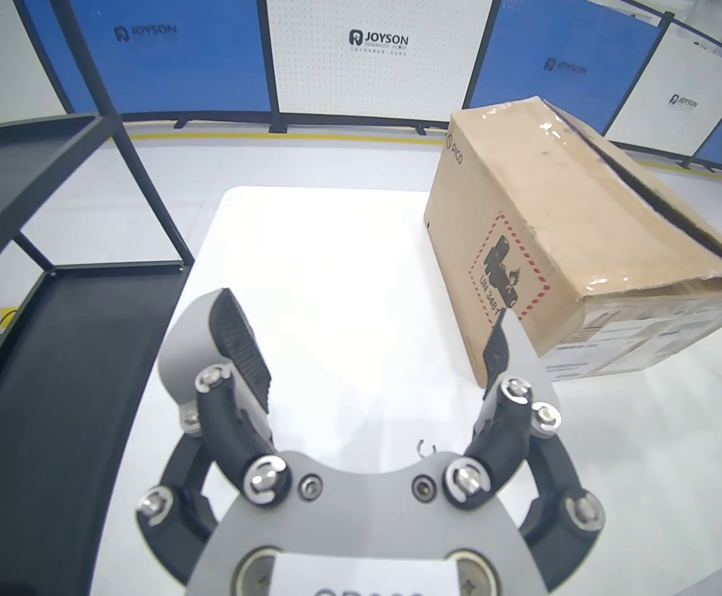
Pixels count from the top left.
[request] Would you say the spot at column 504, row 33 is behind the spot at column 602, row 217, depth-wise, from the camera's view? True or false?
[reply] true
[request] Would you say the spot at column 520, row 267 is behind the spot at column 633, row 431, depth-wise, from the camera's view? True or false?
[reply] false
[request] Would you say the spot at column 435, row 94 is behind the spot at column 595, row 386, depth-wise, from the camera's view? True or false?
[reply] true
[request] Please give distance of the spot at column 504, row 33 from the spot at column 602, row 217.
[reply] 96.7 inches
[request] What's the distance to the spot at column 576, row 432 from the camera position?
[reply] 10.7 inches
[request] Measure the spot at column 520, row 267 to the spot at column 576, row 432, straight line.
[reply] 7.7 inches
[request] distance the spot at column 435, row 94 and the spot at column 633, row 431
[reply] 98.0 inches
